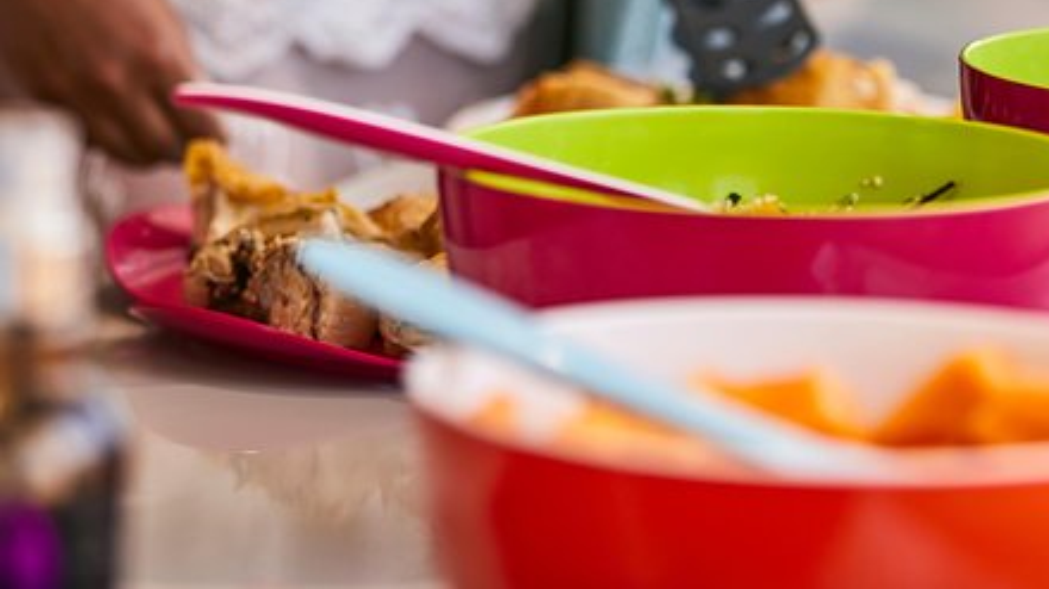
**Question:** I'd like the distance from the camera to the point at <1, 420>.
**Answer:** 1.05 m

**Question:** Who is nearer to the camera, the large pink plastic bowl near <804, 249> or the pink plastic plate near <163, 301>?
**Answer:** The large pink plastic bowl

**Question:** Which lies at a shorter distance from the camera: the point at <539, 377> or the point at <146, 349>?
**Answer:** The point at <539, 377>

